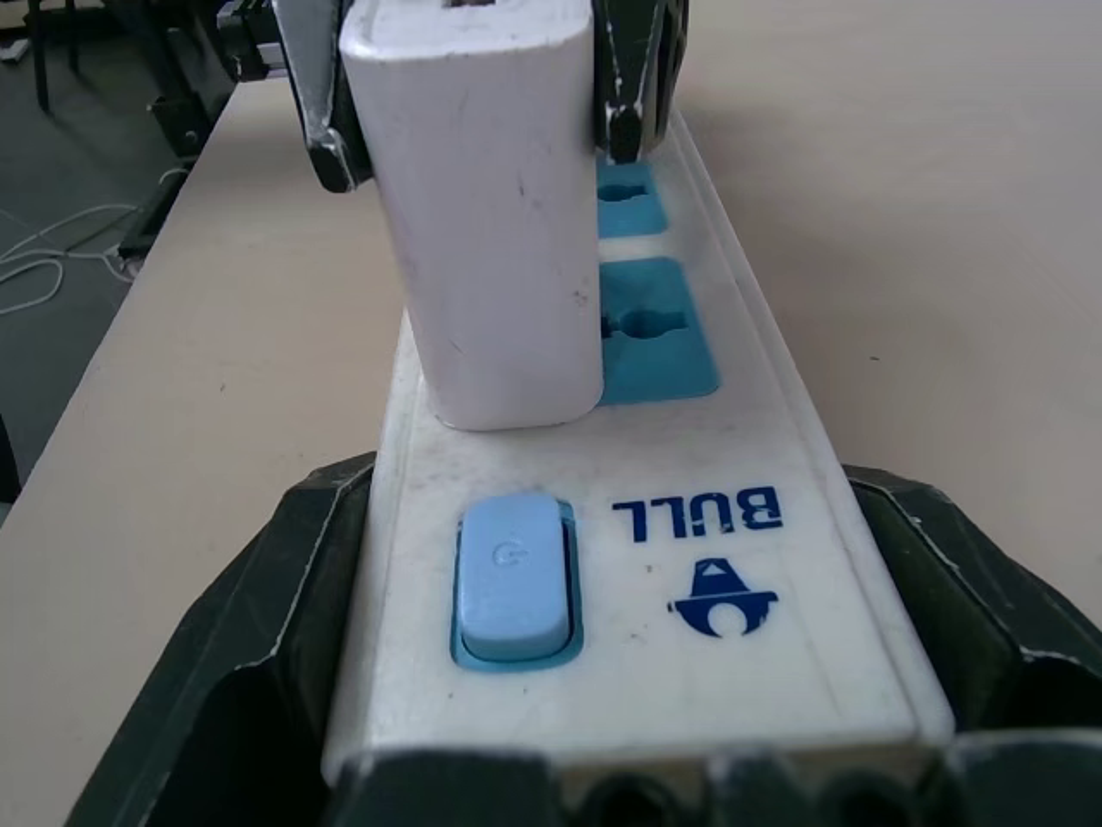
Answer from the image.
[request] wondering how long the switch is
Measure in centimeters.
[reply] 1.8
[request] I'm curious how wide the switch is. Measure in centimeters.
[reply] 1.2
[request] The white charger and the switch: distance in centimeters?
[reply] 3.5
